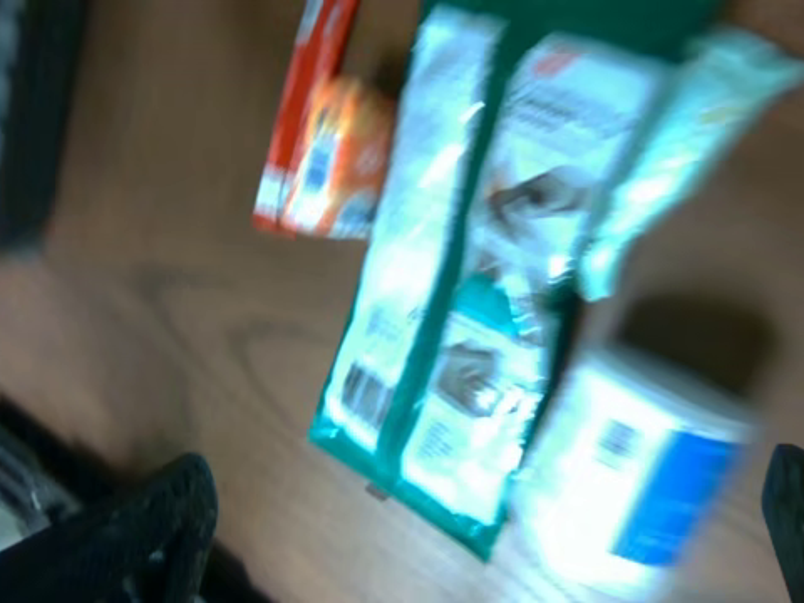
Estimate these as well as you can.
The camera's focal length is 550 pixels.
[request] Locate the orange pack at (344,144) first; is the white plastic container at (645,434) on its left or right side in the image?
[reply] Right.
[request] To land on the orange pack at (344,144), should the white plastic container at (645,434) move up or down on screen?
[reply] Up.
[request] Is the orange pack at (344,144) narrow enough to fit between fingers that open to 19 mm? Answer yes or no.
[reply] No.
